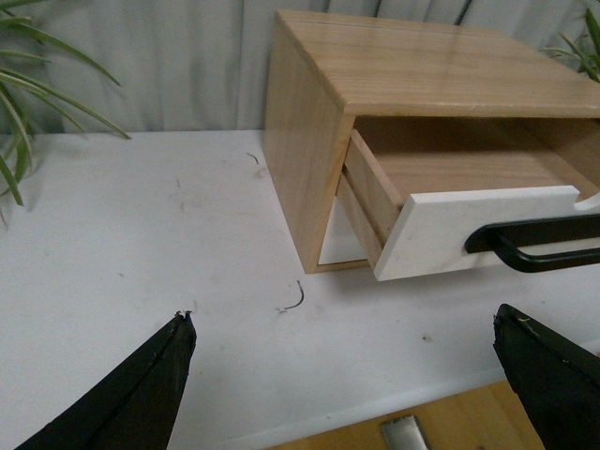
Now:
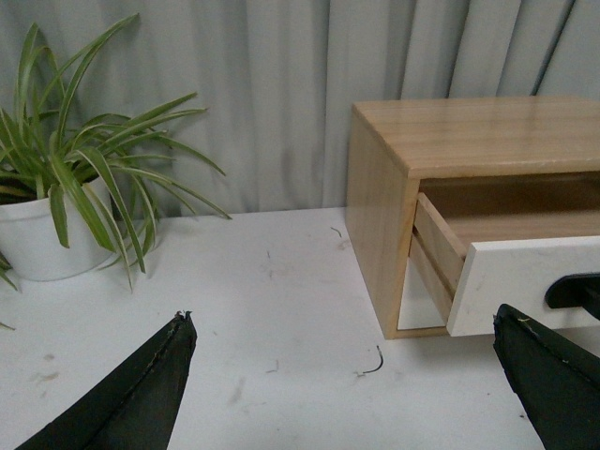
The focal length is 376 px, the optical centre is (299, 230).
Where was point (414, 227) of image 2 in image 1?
[345, 166]
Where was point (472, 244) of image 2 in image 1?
[411, 195]
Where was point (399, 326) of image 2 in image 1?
[320, 261]
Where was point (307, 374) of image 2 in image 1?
[228, 314]
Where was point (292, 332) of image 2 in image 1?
[210, 270]
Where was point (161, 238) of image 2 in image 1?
[40, 160]
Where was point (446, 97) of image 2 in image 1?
[376, 14]
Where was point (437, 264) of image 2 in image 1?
[368, 209]
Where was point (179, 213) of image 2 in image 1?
[61, 128]
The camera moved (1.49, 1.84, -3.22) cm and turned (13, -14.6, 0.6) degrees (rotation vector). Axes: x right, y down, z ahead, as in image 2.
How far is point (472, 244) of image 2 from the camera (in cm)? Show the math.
In image 1: (411, 195)
Lens distortion: small
Corrected for the turn = (411, 195) rotated by (-13, 14.6, -0.6) degrees = (528, 280)
Parallax in x = 528 - 472 = 56 px
Pixels from centre = 528 - 299 = 229 px
Depth = (focal length · move right - pixels from centre · move ahead) / parallax = (376 · 1.49 - 229 · (-3.22)) / 56 = (560.24 - (-737.38)) / 56 = 1297.62 / 56 = 23.2 cm
